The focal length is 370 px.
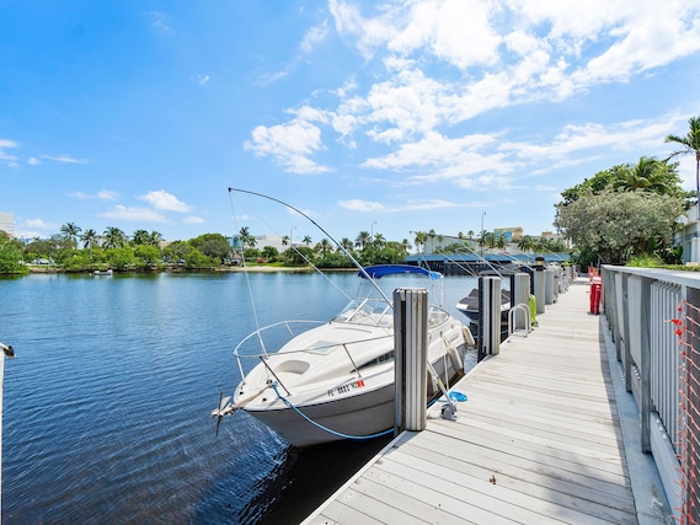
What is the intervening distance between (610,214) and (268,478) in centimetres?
2613

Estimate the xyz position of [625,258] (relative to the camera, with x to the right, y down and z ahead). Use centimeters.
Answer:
(2123, -28, 2791)

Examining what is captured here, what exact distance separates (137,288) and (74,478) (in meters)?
36.3

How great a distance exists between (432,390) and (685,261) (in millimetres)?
31158

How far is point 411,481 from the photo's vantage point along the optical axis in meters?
3.07

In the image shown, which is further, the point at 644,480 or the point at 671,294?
the point at 644,480

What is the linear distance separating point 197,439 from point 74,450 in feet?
6.62

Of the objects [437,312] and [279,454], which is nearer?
[279,454]

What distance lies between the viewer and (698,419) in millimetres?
1979

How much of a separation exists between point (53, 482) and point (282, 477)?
3404 mm

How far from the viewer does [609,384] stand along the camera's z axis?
5.14 meters

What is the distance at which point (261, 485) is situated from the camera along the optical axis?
542cm

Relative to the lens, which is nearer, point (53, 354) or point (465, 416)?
point (465, 416)

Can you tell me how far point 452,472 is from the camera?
10.4 ft

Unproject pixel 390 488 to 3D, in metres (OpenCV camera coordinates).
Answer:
(0.34, 1.84, 3.01)

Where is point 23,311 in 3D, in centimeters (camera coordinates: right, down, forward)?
(-1839, 278, 2144)

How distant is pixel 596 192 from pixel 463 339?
113 feet

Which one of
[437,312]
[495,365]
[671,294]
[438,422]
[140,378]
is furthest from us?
[140,378]

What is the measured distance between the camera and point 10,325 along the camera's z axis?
1756 cm

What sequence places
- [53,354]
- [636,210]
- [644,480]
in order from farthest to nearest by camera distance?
[636,210], [53,354], [644,480]

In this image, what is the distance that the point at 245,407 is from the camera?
15.7 ft

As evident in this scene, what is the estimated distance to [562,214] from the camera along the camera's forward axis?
86.6ft

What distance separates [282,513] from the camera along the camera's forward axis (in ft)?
16.1
